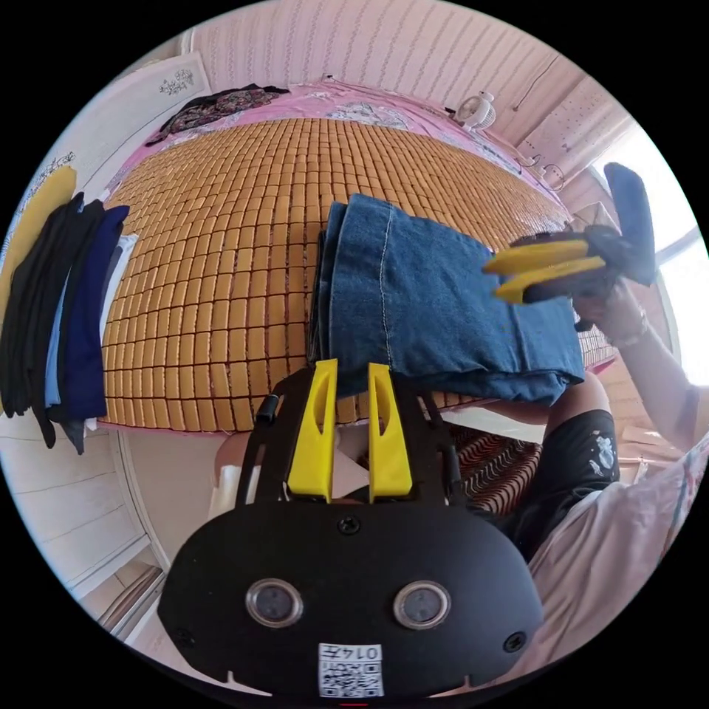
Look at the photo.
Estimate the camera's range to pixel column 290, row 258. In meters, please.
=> 0.234 m.
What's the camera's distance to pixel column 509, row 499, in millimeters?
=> 238 mm.
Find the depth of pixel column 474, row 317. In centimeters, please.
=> 23.1 cm.
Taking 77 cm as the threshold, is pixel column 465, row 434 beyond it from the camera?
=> No.
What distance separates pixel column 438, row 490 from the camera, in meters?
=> 0.058 m.
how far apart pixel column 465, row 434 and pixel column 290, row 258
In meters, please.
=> 0.536 m.
